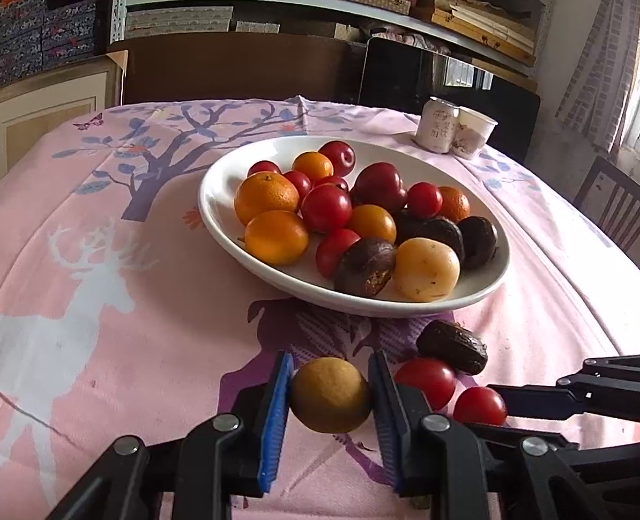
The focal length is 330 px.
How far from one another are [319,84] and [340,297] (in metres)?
1.18

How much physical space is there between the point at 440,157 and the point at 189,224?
1.377ft

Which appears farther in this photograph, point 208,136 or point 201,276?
point 208,136

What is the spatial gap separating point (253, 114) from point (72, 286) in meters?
0.43

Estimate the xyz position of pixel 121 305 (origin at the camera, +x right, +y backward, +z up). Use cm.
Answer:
(-12.1, -17.4, -2.6)

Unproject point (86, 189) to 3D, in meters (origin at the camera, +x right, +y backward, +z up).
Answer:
(-0.236, -0.268, 0.075)

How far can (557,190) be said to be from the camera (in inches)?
51.28

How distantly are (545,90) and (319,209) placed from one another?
5.861ft

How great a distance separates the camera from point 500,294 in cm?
24.4

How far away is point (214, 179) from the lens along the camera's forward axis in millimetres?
248

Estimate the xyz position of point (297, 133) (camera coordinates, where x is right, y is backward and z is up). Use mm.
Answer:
(-34, -467, 189)

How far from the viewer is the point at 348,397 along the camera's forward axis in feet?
0.33

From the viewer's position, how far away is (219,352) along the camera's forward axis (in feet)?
0.54

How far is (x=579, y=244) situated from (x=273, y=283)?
0.42 metres

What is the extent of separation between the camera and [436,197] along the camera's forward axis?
9.42 inches

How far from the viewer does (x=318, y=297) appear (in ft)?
0.54

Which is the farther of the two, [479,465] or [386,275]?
[386,275]

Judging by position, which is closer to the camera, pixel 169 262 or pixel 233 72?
pixel 169 262

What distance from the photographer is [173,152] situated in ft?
1.17

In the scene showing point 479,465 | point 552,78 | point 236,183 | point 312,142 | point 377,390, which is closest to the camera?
point 479,465

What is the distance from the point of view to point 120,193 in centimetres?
27.2

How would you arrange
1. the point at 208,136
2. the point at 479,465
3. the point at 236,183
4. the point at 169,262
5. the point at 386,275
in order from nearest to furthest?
1. the point at 479,465
2. the point at 386,275
3. the point at 169,262
4. the point at 236,183
5. the point at 208,136

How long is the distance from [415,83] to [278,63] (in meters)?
0.53
